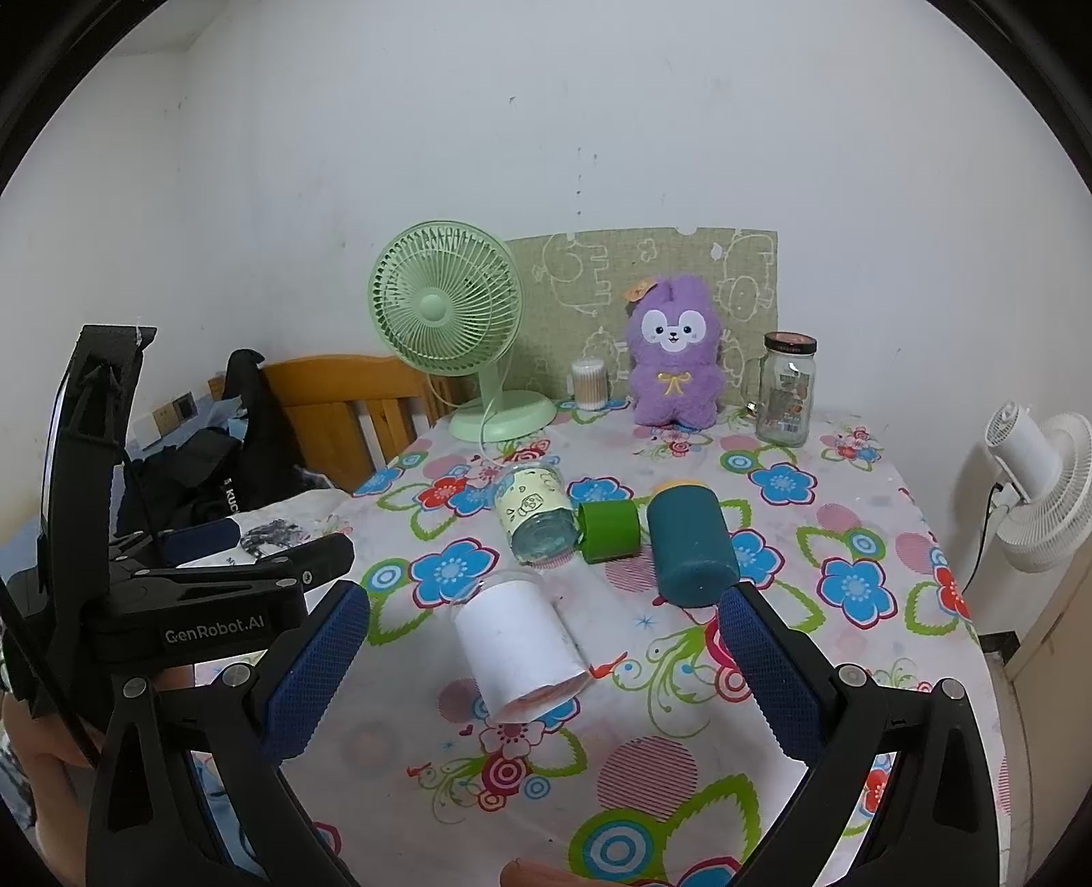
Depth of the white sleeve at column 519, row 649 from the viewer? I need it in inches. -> Maybe 8.9 inches.
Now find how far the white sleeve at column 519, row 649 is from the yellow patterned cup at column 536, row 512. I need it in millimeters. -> Around 140 millimeters.
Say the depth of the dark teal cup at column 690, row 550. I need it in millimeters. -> 294 millimeters from the camera.
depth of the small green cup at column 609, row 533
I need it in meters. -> Approximately 0.348 meters.
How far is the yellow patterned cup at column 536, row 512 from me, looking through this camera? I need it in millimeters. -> The depth is 349 millimeters.
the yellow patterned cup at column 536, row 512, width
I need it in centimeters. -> Maybe 6.3 centimeters.
